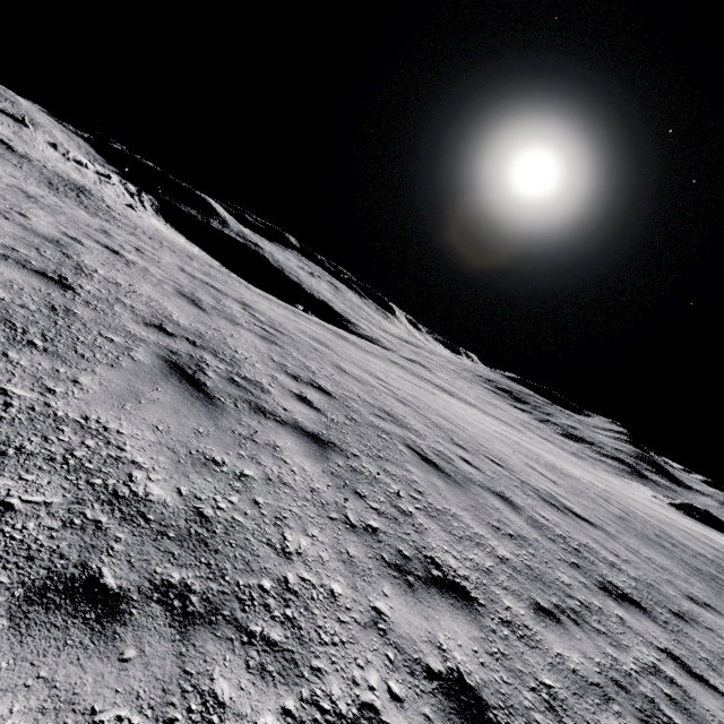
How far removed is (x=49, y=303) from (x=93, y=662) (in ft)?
13.0

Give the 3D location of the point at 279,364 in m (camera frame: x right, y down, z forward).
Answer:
(-1.54, 0.05, 6.80)

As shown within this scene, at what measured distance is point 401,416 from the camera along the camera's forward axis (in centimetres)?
834

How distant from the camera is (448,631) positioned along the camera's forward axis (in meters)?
2.75

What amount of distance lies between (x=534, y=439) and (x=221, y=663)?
58.9 metres

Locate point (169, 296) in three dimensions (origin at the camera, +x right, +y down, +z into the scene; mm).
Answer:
(-3671, -1238, 6891)

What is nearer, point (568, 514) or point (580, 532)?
point (580, 532)

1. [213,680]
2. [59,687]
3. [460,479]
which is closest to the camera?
[59,687]

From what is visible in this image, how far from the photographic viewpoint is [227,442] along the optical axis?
3482 mm

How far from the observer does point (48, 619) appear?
5.00 feet

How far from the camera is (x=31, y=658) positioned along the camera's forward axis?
4.55 feet

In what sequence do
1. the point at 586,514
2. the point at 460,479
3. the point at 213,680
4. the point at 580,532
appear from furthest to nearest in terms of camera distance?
1. the point at 586,514
2. the point at 580,532
3. the point at 460,479
4. the point at 213,680

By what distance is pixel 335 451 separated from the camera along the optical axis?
4621 millimetres

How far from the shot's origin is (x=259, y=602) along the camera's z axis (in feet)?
6.98

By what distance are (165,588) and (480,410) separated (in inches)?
2169

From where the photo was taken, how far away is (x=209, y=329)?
6.38 m

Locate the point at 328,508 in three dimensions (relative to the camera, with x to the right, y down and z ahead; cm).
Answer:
(-31, 138, 340)

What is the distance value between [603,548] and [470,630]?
20.2 ft

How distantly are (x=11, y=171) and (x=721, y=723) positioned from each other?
53.1 meters

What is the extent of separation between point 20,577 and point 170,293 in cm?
649

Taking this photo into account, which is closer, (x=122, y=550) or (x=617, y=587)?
(x=122, y=550)

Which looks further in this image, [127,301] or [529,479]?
[529,479]

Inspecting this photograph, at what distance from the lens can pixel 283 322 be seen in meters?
12.8
